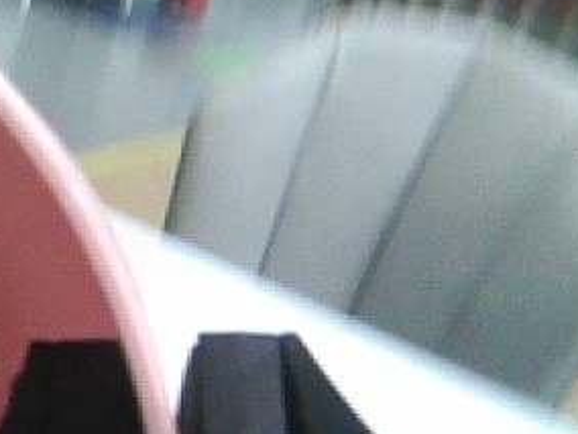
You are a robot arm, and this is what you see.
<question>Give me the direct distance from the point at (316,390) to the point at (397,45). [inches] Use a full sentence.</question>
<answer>The estimated distance from the point at (397,45) to the point at (316,390) is 42.1in.</answer>
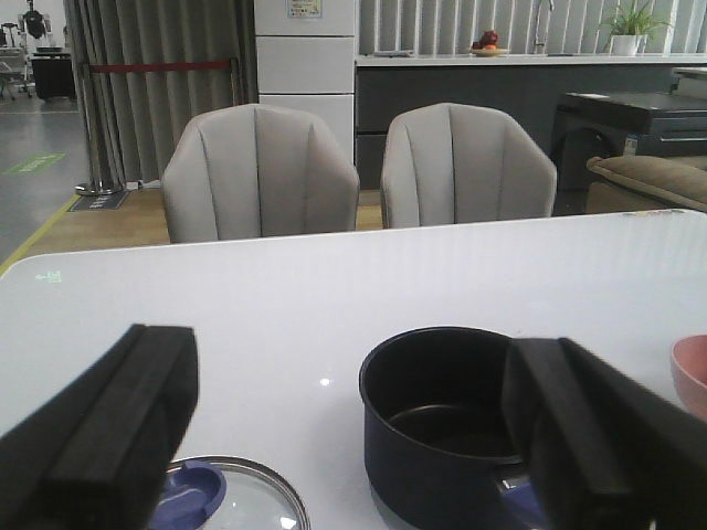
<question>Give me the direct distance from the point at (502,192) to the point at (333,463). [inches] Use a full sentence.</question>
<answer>The estimated distance from the point at (333,463) to the point at (502,192) is 44.4in.</answer>
